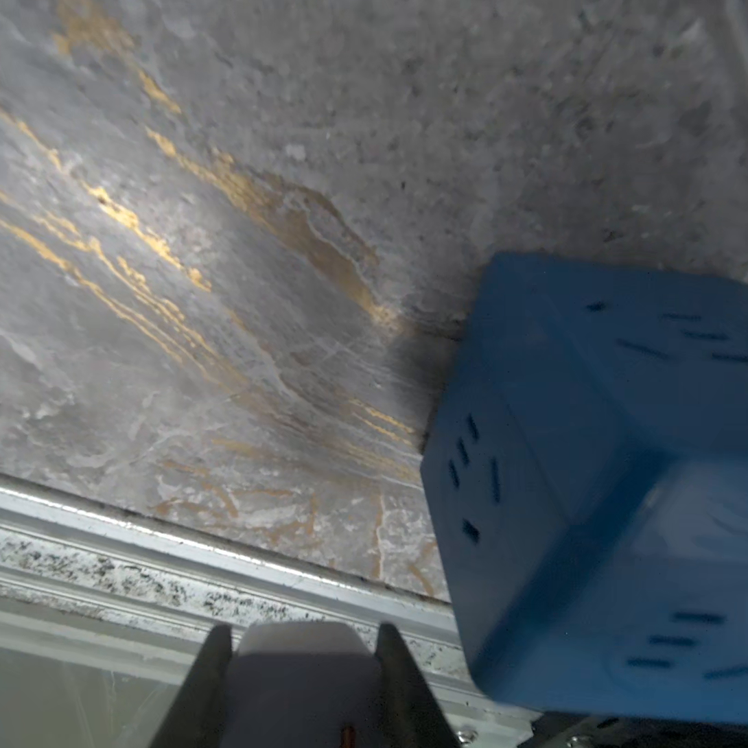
the grey plug @ 300,700 lateral offset relative to the gripper - Left by 0.002 metres
side shift to align with the blue cube socket @ 702,486 - Right by 0.046 metres
wrist frame vert delta from the gripper's centerline to the blue cube socket @ 702,486 - Up by 0.054 metres
